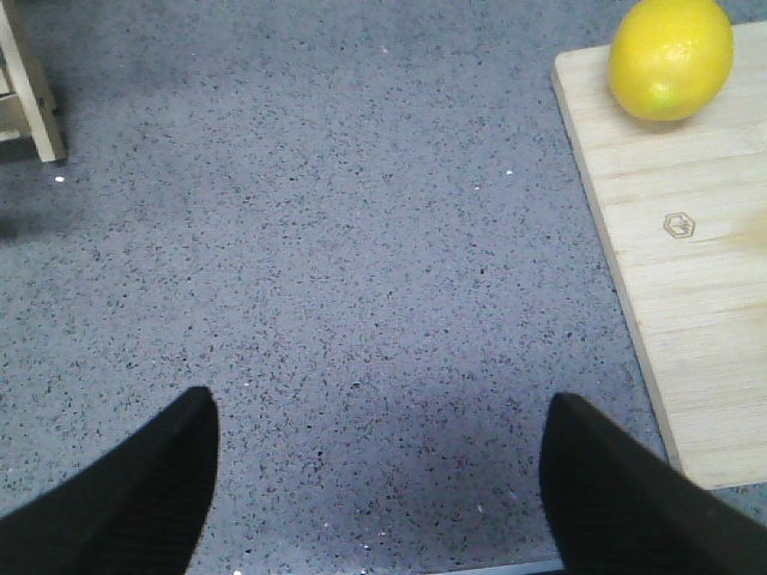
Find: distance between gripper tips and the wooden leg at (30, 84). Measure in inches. 15.3 inches
